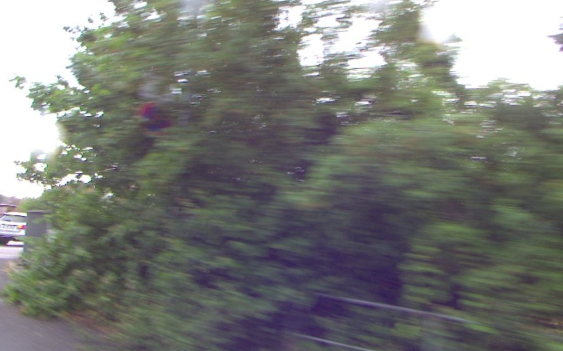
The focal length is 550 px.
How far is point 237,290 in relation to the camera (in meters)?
5.55

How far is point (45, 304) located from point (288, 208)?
3476 mm

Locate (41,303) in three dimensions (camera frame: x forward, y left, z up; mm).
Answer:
(6930, 3047, -1567)

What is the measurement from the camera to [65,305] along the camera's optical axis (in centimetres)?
700

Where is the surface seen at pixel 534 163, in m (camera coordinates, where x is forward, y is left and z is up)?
(4.28, -2.00, 0.09)

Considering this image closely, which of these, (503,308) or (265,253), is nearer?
(503,308)

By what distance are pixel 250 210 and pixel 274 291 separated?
0.86 metres

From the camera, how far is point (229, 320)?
534 centimetres

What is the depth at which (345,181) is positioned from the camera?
16.3 ft

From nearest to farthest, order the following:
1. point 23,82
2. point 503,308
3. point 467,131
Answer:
point 503,308
point 467,131
point 23,82

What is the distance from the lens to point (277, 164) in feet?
19.3

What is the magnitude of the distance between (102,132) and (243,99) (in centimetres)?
249

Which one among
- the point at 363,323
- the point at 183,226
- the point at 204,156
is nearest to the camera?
the point at 363,323

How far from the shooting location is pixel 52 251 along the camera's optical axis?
7488mm

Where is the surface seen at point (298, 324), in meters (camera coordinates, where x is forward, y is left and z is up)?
(5.76, -0.18, -1.54)

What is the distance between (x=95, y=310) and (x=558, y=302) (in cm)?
542

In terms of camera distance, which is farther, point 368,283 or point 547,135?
point 368,283

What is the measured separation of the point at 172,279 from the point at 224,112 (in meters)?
2.03

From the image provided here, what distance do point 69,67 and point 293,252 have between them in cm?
361

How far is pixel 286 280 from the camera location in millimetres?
5540

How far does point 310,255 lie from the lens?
566cm

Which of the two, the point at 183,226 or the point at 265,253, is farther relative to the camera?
the point at 183,226

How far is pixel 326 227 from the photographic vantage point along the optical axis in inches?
221
